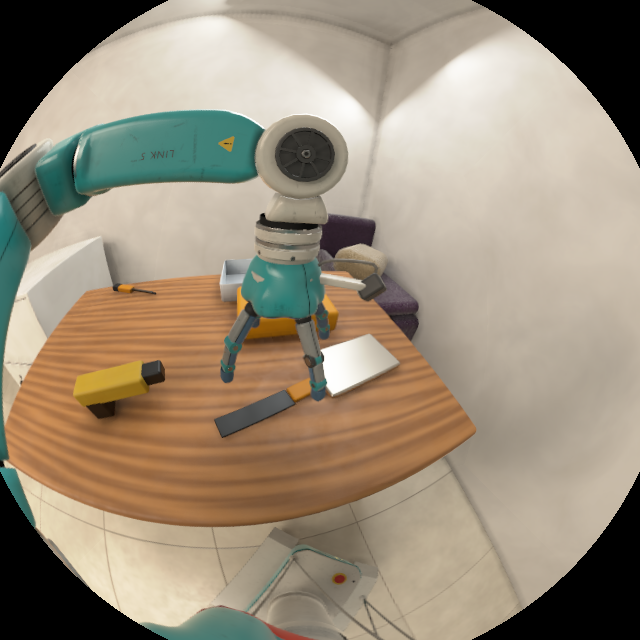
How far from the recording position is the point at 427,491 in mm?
719

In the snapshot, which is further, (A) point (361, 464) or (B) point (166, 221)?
(B) point (166, 221)

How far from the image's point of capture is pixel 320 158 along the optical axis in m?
0.12

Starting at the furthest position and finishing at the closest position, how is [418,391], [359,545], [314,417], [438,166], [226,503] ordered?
[438,166] → [359,545] → [418,391] → [314,417] → [226,503]

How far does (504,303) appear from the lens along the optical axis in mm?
613

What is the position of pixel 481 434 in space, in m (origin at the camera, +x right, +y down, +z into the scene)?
(0.743, 0.526, 0.682)

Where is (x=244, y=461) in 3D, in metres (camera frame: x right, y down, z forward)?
(-0.103, 0.193, 0.234)

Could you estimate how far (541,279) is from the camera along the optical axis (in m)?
0.45

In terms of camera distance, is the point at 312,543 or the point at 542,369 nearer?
the point at 542,369

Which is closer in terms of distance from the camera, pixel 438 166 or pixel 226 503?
pixel 226 503

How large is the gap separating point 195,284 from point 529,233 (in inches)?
46.24

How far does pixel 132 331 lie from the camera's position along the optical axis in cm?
37.8

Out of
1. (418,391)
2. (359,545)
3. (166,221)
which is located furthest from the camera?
(166,221)

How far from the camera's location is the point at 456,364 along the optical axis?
2.841 ft

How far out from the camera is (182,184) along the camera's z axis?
1.02m

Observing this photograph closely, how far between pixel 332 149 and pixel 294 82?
64.34 inches

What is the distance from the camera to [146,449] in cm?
19.9

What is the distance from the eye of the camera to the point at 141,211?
0.99m

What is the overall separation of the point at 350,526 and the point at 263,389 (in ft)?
2.71

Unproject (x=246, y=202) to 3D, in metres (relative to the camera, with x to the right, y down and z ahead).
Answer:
(-0.509, -0.814, 1.263)

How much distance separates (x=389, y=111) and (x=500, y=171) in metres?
1.04

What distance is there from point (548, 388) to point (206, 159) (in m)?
1.01

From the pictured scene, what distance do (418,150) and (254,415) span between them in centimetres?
142.7
